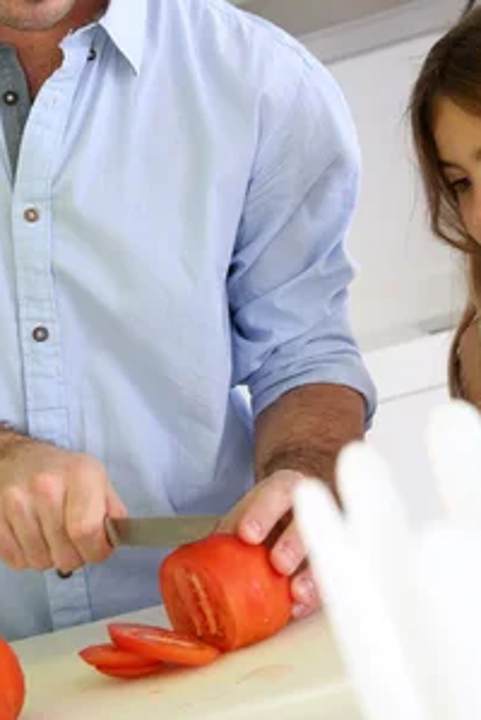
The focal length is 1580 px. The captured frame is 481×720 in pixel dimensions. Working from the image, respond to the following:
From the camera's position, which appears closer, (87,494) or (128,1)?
(87,494)

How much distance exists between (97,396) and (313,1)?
2051mm

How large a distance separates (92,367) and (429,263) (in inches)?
96.4

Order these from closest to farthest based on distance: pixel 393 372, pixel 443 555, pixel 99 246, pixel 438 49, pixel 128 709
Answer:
pixel 443 555 < pixel 128 709 < pixel 99 246 < pixel 438 49 < pixel 393 372

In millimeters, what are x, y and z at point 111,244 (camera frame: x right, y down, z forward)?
(-106, -95, 1301)

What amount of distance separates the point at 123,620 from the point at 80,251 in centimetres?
31

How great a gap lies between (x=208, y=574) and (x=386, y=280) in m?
2.81

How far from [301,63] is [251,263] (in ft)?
0.59

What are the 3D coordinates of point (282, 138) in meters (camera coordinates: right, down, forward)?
(0.04, -0.19, 1.34)

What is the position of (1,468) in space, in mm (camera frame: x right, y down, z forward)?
(-162, 73, 1068)

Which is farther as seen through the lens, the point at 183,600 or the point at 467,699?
the point at 183,600

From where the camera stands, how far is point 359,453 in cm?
40

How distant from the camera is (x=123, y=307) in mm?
1306

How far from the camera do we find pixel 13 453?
1087 mm

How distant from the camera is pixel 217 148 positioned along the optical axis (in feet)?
4.31

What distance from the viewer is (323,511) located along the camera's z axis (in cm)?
36

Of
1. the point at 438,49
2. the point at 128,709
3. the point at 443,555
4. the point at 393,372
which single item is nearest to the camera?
the point at 443,555

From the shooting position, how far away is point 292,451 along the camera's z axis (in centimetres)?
123

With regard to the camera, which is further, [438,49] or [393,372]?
[393,372]

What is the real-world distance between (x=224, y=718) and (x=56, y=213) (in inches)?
25.0

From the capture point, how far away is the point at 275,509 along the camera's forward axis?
0.99 m

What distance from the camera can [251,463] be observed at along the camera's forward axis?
4.64ft

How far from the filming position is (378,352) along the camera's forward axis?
297 centimetres
